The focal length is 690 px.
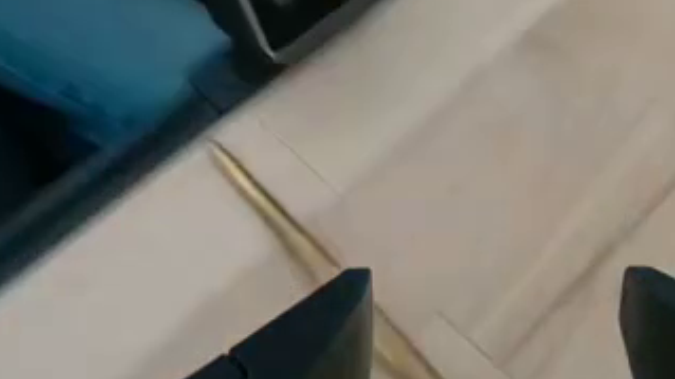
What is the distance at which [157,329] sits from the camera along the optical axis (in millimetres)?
187

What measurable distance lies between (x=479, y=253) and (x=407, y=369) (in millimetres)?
36

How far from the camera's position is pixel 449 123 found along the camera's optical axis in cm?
20.2

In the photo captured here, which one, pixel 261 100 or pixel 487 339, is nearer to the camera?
pixel 487 339

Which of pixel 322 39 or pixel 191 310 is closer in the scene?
pixel 191 310

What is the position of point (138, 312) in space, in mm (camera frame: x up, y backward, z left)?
(-32, -190, 52)

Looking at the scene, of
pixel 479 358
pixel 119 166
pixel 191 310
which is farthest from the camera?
pixel 119 166

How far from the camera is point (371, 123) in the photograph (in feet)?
0.678

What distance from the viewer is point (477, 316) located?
17.2 cm

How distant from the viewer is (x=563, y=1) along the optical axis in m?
0.218

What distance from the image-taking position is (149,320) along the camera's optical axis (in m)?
0.188

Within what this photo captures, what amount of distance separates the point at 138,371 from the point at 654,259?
0.445 ft

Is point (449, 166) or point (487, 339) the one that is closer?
point (487, 339)

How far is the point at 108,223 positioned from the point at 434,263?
9.4 centimetres

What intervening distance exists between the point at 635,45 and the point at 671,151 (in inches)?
1.56

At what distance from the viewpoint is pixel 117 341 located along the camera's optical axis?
187 mm

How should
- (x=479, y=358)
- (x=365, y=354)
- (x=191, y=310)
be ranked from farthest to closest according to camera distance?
(x=191, y=310) → (x=479, y=358) → (x=365, y=354)

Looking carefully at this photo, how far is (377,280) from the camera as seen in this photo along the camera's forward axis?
182 mm

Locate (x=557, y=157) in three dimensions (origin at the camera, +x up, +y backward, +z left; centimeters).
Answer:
(0.9, -18.9, -6.3)

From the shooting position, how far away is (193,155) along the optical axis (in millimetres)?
213

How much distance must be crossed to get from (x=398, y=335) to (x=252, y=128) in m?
0.080

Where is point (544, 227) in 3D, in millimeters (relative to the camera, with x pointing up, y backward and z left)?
(-10, -180, -56)

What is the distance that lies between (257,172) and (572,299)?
0.315ft
